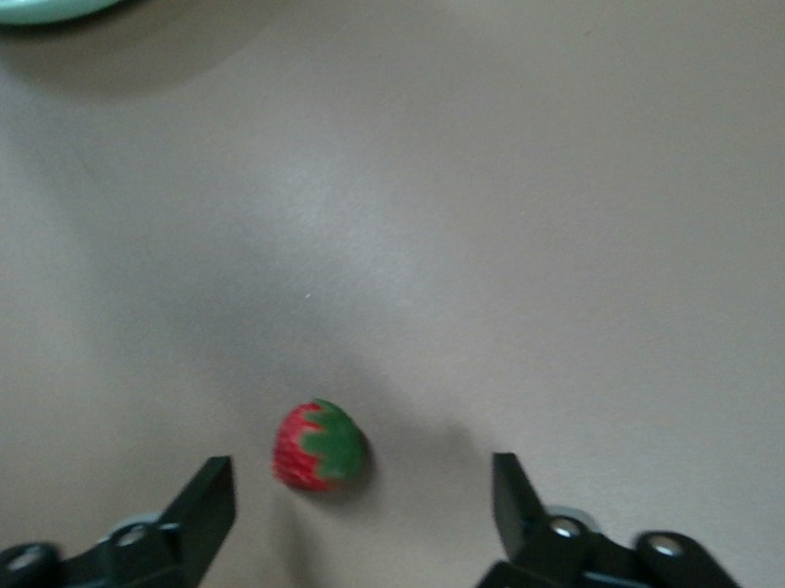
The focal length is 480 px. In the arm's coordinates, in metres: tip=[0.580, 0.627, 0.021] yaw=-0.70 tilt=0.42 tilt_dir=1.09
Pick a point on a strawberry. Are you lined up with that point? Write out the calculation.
Strawberry: at (320, 444)
Where the gripper would land: (370, 466)
Error right in the image ~ -0.013 m
Error up in the image ~ 0.008 m
Image right, in the arm's axes = (cos(yaw), sin(yaw)) = (cos(-0.70), sin(-0.70)) = (0.765, -0.644)
Image up, in the arm's axes = (-sin(yaw), cos(yaw)) = (0.644, 0.765)
Move = error right * image right + error up * image up = -0.013 * (0.765, -0.644) + 0.008 * (0.644, 0.765) = (-0.005, 0.014) m
Goal = tip + move = (0.580, 0.627) + (-0.005, 0.014) = (0.575, 0.641) m
Distance to move = sqrt((-0.005)**2 + 0.014**2) = 0.015 m
Lined up (within 0.02 m)? 0.015 < 0.02, so yes
